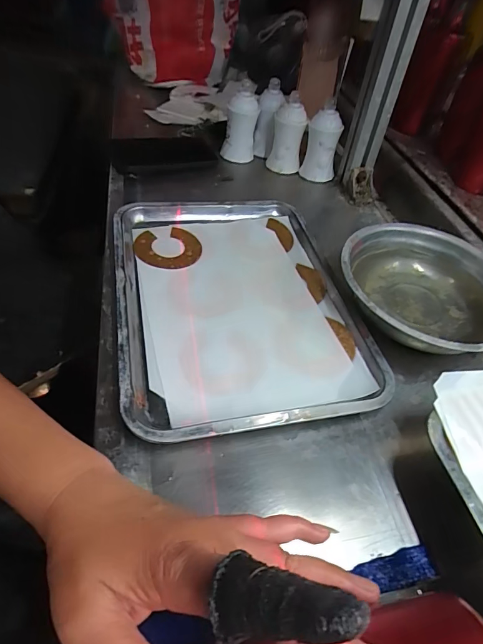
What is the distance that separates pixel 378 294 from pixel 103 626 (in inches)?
16.40

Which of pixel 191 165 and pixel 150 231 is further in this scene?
pixel 191 165

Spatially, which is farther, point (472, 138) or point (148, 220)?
point (472, 138)

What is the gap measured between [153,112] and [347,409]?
73.2 cm

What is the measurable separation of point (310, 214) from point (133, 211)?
31.8 cm

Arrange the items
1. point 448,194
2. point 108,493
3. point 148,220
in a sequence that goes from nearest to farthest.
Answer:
1. point 108,493
2. point 148,220
3. point 448,194

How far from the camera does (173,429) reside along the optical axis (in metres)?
0.322

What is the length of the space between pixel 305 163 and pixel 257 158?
96 millimetres

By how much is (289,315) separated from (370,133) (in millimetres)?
352

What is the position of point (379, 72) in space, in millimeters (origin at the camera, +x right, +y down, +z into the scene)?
(191, -344, 548)

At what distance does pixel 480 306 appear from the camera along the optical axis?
1.518 ft

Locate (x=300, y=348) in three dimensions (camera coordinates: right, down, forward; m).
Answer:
(0.062, 0.028, 0.418)

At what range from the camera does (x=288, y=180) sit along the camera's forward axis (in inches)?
27.94

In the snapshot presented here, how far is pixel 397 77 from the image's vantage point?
1.801 feet

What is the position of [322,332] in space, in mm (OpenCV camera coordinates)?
(91, 11, 441)

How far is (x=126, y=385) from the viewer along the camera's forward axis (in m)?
0.344

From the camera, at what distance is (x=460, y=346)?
1.271ft

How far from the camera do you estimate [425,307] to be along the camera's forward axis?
18.49 inches

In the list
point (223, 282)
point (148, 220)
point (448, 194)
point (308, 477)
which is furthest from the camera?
point (448, 194)

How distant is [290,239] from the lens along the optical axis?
1.778 ft

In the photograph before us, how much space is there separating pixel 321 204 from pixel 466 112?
0.304 metres

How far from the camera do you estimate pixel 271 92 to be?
0.688 m

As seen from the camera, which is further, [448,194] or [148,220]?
[448,194]
